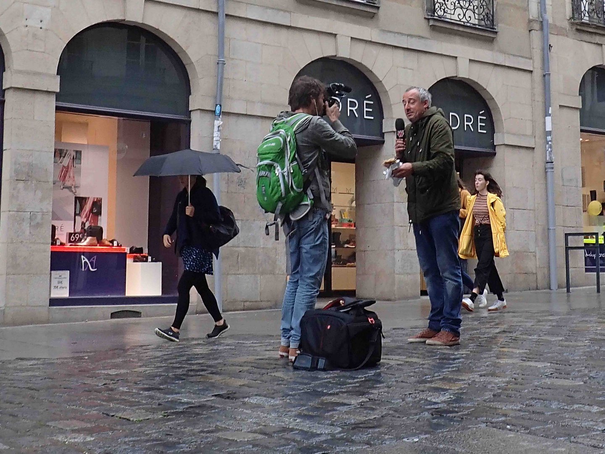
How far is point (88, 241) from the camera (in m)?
12.141
